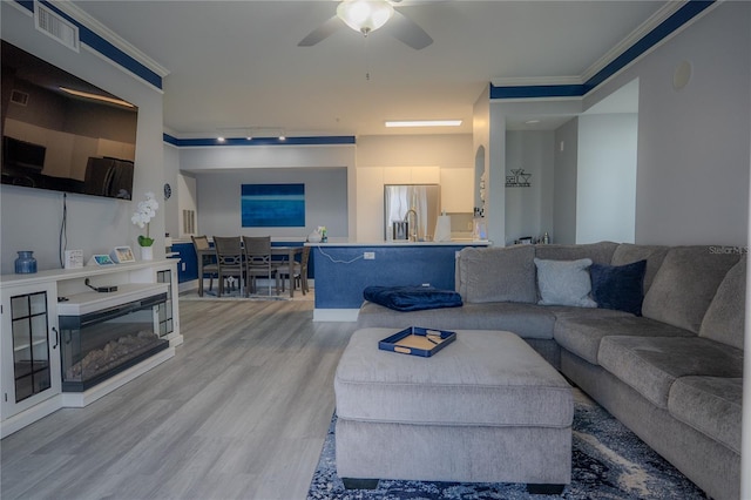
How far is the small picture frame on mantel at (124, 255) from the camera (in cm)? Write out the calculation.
Opposite edges: (109, 254), (134, 254)
Actual span ~ 20.7 cm
Apparent span = 134 - 109 = 25 px
Focal length ~ 390 px
Distance from the camera = focal length * actual span / apparent span = 390 * 20.7 / 25 = 322.9 cm
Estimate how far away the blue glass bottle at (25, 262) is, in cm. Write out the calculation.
Opposite edges: (25, 250), (25, 274)
Actual span ~ 14.6 cm
Apparent span = 274 - 250 = 24 px
Distance from the camera = focal length * actual span / apparent span = 390 * 14.6 / 24 = 237.2 cm
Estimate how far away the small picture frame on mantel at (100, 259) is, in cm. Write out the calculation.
Opposite edges: (86, 263), (115, 262)
Actual span ~ 22.5 cm
Apparent span = sqrt((115 - 86)**2 + (263 - 262)**2) = 29 px
Distance from the camera = focal length * actual span / apparent span = 390 * 22.5 / 29 = 302.6 cm
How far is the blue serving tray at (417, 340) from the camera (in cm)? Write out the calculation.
Opposite edges: (378, 348), (456, 335)
Actual span ~ 40.2 cm
Apparent span = sqrt((456 - 378)**2 + (348 - 335)**2) = 79 px
Distance from the camera = focal length * actual span / apparent span = 390 * 40.2 / 79 = 198.5 cm
